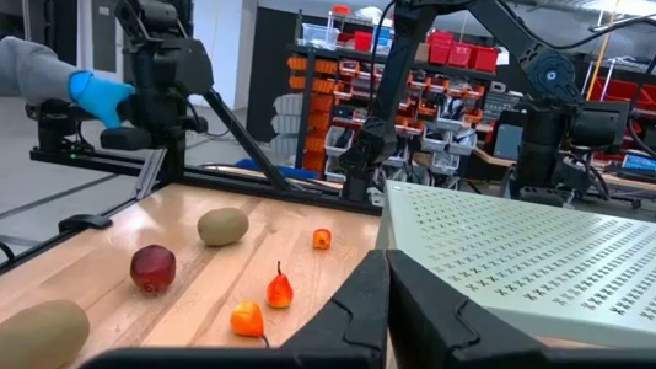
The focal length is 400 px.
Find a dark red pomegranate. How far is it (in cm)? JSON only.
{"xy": [152, 265], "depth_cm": 40.7}
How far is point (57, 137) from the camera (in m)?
0.760
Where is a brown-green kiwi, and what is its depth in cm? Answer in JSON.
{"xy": [36, 341], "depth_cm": 28.2}
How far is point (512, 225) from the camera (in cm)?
33.1
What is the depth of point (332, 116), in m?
2.661
